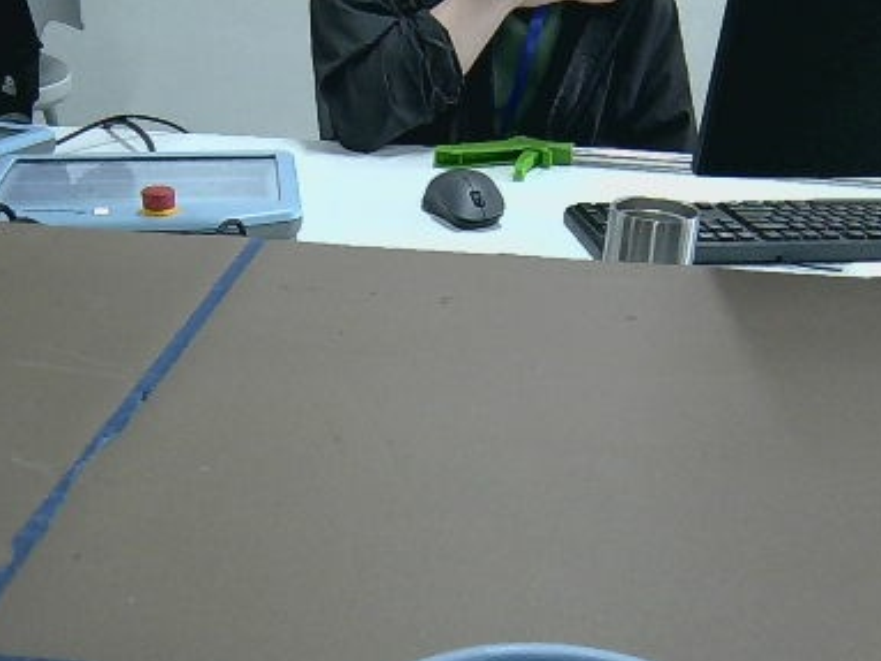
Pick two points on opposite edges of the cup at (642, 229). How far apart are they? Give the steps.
True size: about 5.4 cm
Opposite edges: (609, 228), (696, 233)
Size in pixels = sqrt((696 - 609)^2 + (233 - 228)^2) = 87 px
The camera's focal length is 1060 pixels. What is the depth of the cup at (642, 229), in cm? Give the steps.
Depth = focal length * true size / size in pixels = 1060 * 5.4 / 87 = 65.8 cm
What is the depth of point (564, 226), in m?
1.036
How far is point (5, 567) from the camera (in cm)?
35.9
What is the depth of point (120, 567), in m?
0.361
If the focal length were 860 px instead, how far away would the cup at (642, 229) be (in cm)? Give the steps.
Depth = focal length * true size / size in pixels = 860 * 5.4 / 87 = 53.4 cm
